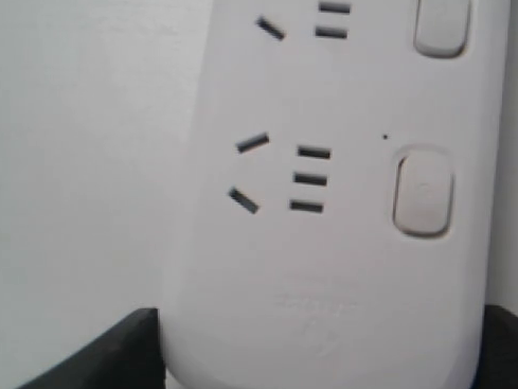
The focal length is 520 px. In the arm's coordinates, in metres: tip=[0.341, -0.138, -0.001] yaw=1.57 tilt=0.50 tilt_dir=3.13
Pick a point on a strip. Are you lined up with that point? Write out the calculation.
Strip: at (327, 261)
Going straight down, the gripper lands at: (320, 365)
Offset right in the picture ≈ 0.001 m
Offset up in the picture ≈ 0.023 m
Picture right, in the arm's axes = (cos(yaw), sin(yaw)) = (cos(1.57), sin(1.57)) = (0.001, 1.000)
Picture up, in the arm's axes = (-sin(yaw), cos(yaw)) = (-1.000, 0.001)
Move = offset right * picture right + offset up * picture up = 0.001 * (0.001, 1.000) + 0.023 * (-1.000, 0.001) = (-0.023, 0.001) m
Goal = tip + move = (0.341, -0.138) + (-0.023, 0.001) = (0.318, -0.137) m
Distance to move = sqrt((-0.023)^2 + 0.001^2) = 0.023 m
Lined up (within 0.02 m)? 0.023 >= 0.02, so no
